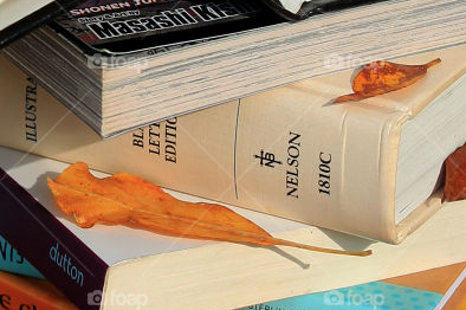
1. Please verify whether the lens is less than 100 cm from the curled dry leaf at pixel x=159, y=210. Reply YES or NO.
YES
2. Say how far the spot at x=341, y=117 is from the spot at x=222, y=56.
33 mm
